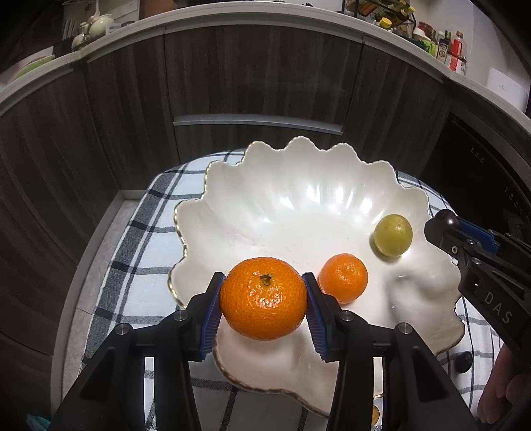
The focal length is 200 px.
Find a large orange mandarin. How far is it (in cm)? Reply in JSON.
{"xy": [263, 298], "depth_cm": 8.5}
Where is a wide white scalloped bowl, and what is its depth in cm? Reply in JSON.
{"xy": [299, 199], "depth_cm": 24.8}
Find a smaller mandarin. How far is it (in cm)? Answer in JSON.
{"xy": [343, 277], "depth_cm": 15.2}
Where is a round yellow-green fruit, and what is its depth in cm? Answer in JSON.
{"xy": [393, 235], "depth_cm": 18.1}
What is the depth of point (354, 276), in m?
0.152
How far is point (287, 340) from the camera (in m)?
0.144
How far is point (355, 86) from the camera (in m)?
0.471
